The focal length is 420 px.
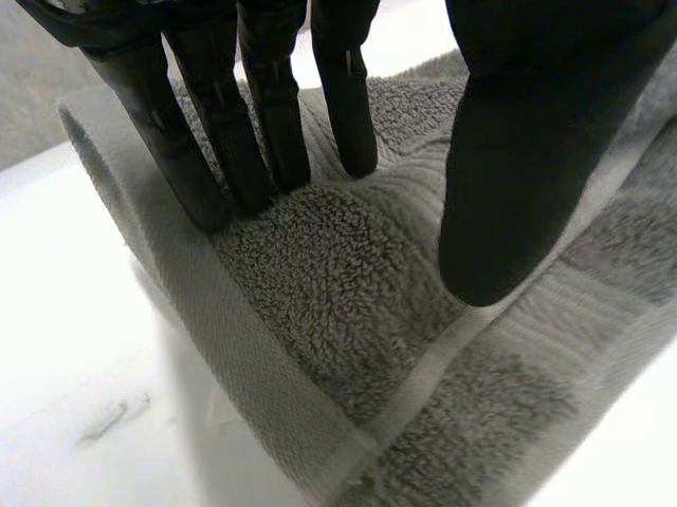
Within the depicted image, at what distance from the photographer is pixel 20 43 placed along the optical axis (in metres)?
0.52

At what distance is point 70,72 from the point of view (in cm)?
55.5

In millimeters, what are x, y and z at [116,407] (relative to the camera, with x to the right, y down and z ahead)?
(-85, 57, 156)

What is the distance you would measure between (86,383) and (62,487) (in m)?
0.04

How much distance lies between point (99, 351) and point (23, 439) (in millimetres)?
41

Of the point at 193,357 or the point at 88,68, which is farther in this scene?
the point at 88,68

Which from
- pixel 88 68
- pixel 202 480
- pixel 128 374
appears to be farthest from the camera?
pixel 88 68

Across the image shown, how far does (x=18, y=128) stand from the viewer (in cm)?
55.1

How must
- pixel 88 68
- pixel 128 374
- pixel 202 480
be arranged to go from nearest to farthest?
pixel 202 480 → pixel 128 374 → pixel 88 68

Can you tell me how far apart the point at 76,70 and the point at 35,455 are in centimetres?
57.7

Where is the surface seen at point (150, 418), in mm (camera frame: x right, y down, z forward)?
(-67, 58, 147)

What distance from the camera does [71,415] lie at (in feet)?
0.53

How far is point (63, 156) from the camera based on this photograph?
20.61 inches

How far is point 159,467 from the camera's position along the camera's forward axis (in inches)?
5.16

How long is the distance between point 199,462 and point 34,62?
622mm

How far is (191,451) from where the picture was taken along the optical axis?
132 mm

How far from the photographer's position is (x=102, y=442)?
5.75 inches

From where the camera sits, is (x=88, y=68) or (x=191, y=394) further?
(x=88, y=68)

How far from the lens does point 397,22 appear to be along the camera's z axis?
607 mm

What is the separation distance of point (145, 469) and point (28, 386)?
94 mm

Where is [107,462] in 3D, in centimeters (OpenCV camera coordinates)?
(-7.8, 6.9, 13.9)

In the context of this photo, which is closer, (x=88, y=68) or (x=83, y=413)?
(x=83, y=413)

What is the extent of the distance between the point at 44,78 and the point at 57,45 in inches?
1.80
